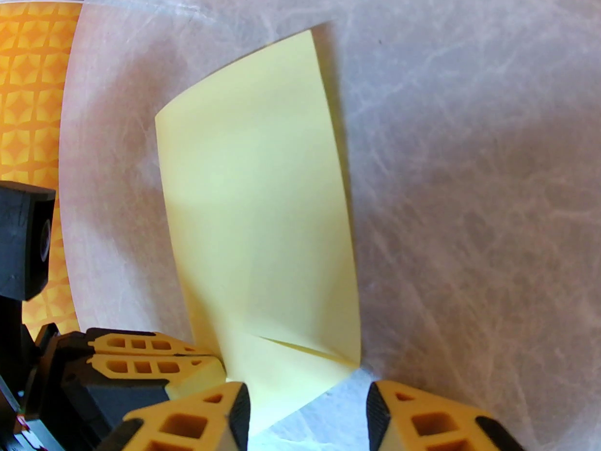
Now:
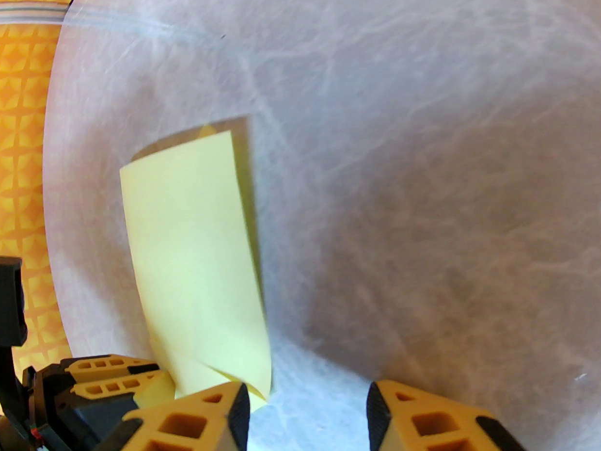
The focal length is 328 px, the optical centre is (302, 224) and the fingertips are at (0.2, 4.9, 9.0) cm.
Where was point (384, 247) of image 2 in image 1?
[401, 191]
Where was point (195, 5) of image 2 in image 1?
out of view
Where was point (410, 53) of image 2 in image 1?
[429, 6]
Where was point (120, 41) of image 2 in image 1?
[143, 11]
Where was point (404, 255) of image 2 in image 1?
[422, 200]
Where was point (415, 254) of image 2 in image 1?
[433, 198]
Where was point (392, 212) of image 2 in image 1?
[410, 155]
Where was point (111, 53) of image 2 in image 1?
[134, 22]
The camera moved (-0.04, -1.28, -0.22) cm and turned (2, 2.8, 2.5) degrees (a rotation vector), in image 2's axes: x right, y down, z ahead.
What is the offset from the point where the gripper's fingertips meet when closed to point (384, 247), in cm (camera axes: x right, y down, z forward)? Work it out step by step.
Same point in image 1: (401, 191)
Lens distortion: small
Corrected for the turn = (401, 191) rotated by (-2, -2.8, -2.5) degrees = (382, 199)
Parallax in y = 199 - 247 = -48 px
Pixels from centre = 199 - 224 = -25 px
Depth = (focal length * move down - pixels from centre * move ahead) / parallax = (328 * (-1.28) - (-25) * (-0.22)) / (-48) = (-419.84 - 5.5) / (-48) = -425.34 / (-48) = 8.9 cm
Right of the camera = (x - centre x) * depth / focal length = (384 - 302) * 8.9 / 328 = 2.2 cm
Down from the camera = (y - centre y) * depth / focal length = (247 - 224) * 8.9 / 328 = 0.6 cm
From the fingertips = (right, down, depth) - fingertips = (2.2, 0.6, 8.9) - (0.2, 4.9, 9.0) = (2.0, -4.3, -0.1) cm
Is that point where the fingertips would close? no
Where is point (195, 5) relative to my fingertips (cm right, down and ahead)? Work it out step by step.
Same point in image 1: out of view, so can't triangulate
Depth ≈ 12.1 cm
Right of the camera ≈ -5.1 cm
Down from the camera ≈ -10.5 cm
From the fingertips = (right, down, depth) - fingertips = (-5.1, -10.5, 12.1) - (0.2, 4.9, 9.0) = (-5.3, -15.4, 3.1) cm
Is that point where the fingertips would close? no
